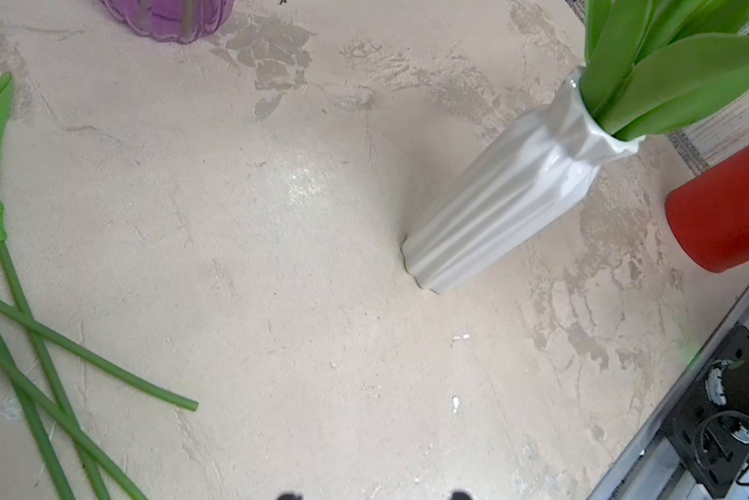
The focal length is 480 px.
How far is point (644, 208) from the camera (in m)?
0.563
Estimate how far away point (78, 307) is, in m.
0.277
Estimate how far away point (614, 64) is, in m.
0.217
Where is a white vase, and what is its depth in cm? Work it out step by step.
Position in the image: (527, 179)
Edge pixels: (480, 154), (543, 227)
Size in pixels = √((543 - 480)² + (227 - 154)²) = 96 px
Actual size ≈ 5.7 cm
Distance = focal length × actual size / size in pixels = 480 × 5.7 / 96 = 28.5 cm
